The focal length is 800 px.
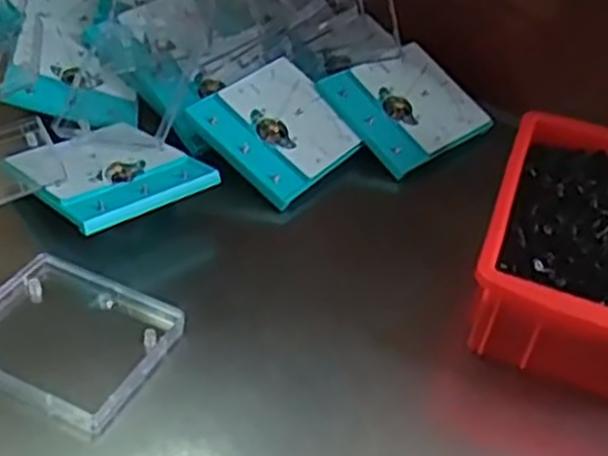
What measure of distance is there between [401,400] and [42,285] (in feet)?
0.692

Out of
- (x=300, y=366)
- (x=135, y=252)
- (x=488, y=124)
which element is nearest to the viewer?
(x=300, y=366)

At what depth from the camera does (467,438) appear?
0.420 m

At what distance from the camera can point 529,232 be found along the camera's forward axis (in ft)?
1.597

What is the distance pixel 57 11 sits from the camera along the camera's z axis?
2.132 feet

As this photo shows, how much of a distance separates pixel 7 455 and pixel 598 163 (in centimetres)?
40.7

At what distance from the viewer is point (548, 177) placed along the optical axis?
533 mm

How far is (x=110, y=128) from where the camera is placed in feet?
1.812

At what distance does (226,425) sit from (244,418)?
0.010m

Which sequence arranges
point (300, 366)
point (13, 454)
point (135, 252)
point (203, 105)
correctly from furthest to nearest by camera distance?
point (203, 105)
point (135, 252)
point (300, 366)
point (13, 454)

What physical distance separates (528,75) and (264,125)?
0.217 metres

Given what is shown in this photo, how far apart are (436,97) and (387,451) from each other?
1.036 feet

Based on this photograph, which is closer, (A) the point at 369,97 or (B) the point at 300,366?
(B) the point at 300,366

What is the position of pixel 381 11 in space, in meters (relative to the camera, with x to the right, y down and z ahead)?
(0.066, -0.185, 0.689)

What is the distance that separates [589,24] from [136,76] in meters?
0.332

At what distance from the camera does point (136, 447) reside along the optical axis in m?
0.377

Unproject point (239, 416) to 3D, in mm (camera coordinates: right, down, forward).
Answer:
(-32, 94, 400)

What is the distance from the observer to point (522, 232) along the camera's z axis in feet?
1.594

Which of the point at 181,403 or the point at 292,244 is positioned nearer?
the point at 181,403

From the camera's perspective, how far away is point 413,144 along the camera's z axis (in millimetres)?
592

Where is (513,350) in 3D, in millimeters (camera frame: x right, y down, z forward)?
(114, 67, 445)

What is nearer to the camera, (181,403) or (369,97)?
(181,403)

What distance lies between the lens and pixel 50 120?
549 millimetres
